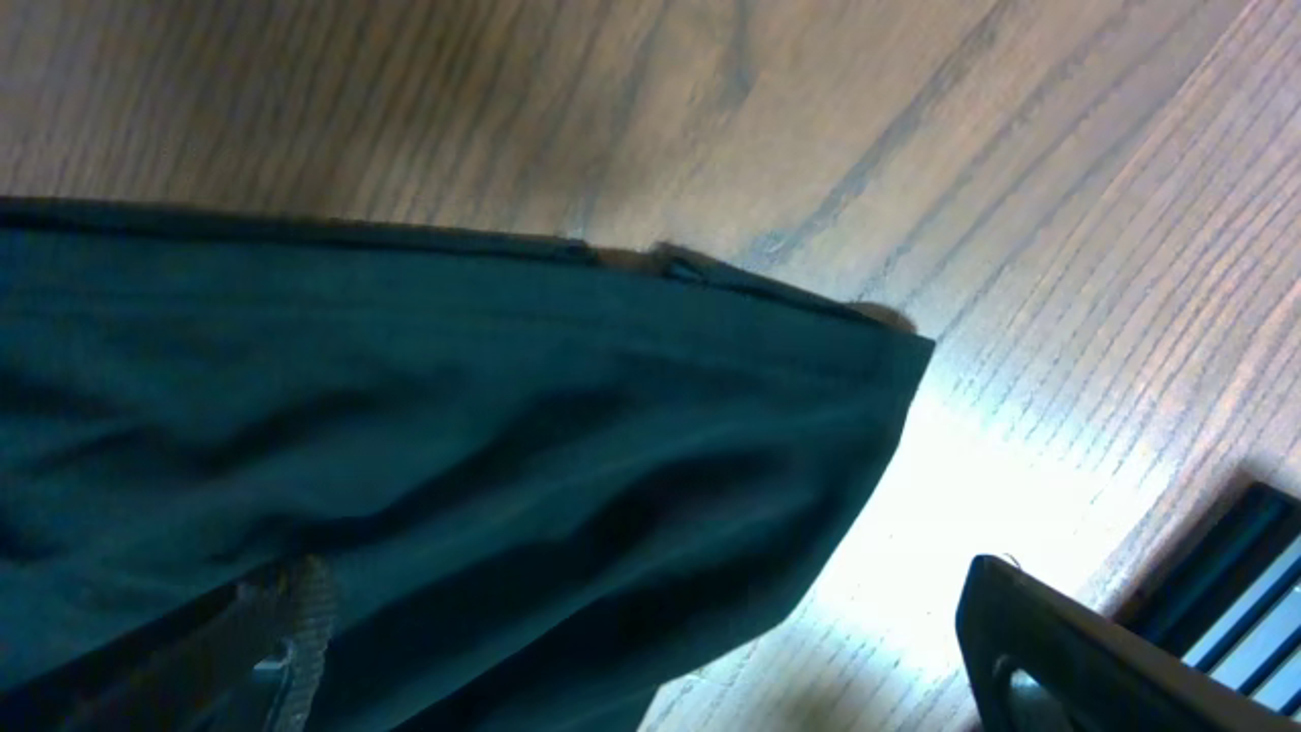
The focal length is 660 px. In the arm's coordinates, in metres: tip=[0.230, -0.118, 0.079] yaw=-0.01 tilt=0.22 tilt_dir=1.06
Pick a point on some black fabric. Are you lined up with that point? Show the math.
Black fabric: at (566, 446)
Going straight down, the gripper lands at: (610, 412)
Gap right in the picture ≈ -0.013 m
Gap up in the picture ≈ -0.009 m
Picture right, in the arm's axes = (cos(yaw), sin(yaw)) = (cos(-0.01), sin(-0.01)) = (1.000, -0.010)
Picture up, in the arm's axes = (-sin(yaw), cos(yaw)) = (0.010, 1.000)
Move = gap right × picture right + gap up × picture up = -0.013 × (1.000, -0.010) + (-0.009) × (0.010, 1.000) = (-0.013, -0.009) m
New position = tip + move = (0.230, -0.118) + (-0.013, -0.009) = (0.217, -0.127) m
Length of the move = √((-0.013)² + (-0.009)²) = 0.016 m
Lined up (within 0.02 m)? 0.016 < 0.02, so yes
